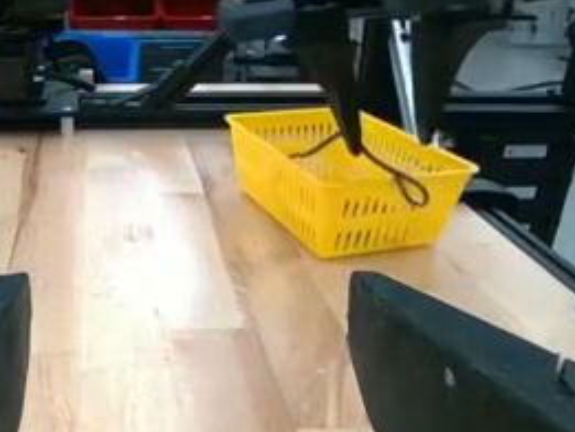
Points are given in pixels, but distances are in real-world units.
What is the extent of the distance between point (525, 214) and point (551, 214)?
1.17 inches

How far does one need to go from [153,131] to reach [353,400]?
41.9cm

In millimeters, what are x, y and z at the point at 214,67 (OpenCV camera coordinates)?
(-71, -144, 689)

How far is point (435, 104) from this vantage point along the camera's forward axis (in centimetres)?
43.9

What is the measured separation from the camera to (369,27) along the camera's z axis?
0.717 meters

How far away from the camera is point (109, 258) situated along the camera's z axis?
438 mm

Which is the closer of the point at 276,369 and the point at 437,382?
the point at 437,382

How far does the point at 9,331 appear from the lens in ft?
0.288

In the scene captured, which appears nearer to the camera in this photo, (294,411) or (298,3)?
(294,411)

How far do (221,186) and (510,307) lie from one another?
0.753 ft

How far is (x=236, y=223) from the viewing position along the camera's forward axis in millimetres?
504

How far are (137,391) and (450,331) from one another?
0.850ft

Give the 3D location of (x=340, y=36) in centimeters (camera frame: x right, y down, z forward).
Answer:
(2.7, -9.9, 40.4)

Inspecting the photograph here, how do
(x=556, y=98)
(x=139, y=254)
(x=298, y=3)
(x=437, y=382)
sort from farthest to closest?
1. (x=556, y=98)
2. (x=139, y=254)
3. (x=298, y=3)
4. (x=437, y=382)

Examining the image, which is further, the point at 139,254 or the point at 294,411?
the point at 139,254

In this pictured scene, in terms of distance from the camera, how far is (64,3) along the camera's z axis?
24.52 inches

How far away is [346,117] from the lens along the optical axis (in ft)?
1.401

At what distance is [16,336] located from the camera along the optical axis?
3.62 inches

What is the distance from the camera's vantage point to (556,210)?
81.8cm

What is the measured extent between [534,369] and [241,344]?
0.297 m

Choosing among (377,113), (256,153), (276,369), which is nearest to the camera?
(276,369)

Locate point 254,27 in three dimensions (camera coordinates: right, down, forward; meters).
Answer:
(-0.018, -0.099, 0.378)

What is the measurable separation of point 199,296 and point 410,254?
15.1cm
